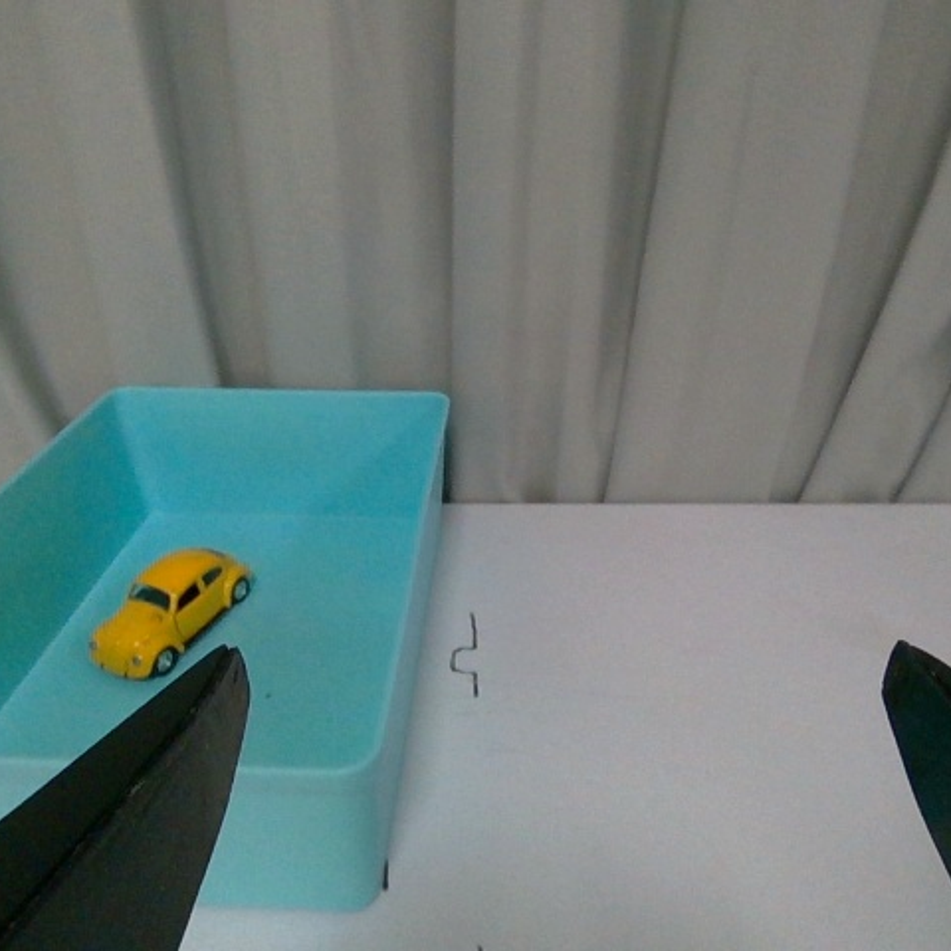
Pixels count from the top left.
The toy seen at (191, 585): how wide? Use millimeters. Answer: 47
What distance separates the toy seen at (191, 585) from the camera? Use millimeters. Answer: 451
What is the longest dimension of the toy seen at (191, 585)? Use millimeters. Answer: 89
